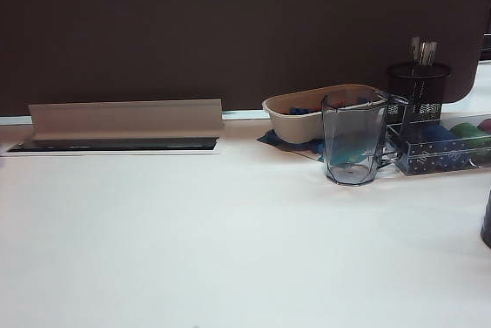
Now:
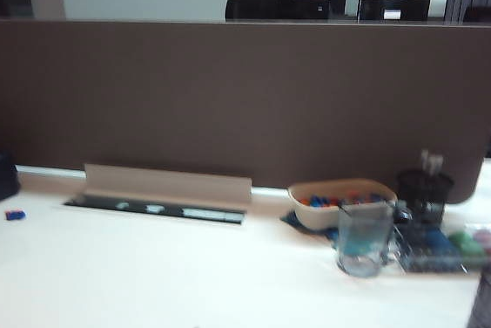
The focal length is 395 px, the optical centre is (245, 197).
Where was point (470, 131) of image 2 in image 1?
[466, 8]
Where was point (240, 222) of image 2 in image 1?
[213, 148]
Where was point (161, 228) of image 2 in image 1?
[122, 164]
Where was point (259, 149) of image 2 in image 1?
[226, 63]
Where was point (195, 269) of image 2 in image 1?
[162, 199]
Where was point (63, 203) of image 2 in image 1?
[8, 150]
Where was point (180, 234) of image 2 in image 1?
[144, 166]
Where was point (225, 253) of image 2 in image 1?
[197, 179]
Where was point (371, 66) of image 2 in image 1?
out of view
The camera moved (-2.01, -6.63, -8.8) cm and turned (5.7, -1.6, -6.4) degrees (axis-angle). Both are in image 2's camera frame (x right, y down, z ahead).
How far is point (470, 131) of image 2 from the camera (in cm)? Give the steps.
Match in image 1: (466, 8)
Lens distortion: small
Without the rotation = (466, 8) rotated by (-5.7, 1.6, 6.4) degrees = (489, 77)
Shift in y = 77 - 131 = -54 px
Pixels from centre = 77 - 197 = -120 px
Depth = (focal length * move down - pixels from centre * move ahead) / shift = (395 * (-6.63) - (-120) * (-8.8)) / (-54) = (-2618.85 - 1056) / (-54) = -3674.85 / (-54) = 68.1 cm
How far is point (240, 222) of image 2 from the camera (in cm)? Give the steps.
Match in image 1: (213, 148)
Lens distortion: small
Without the rotation = (213, 148) rotated by (-5.7, 1.6, 6.4) degrees = (228, 185)
Shift in y = 185 - 222 = -37 px
Pixels from centre = 185 - 197 = -12 px
Depth = (focal length * move down - pixels from centre * move ahead) / shift = (395 * (-6.63) - (-12) * (-8.8)) / (-37) = (-2618.85 - 105.6) / (-37) = -2724.45 / (-37) = 73.6 cm
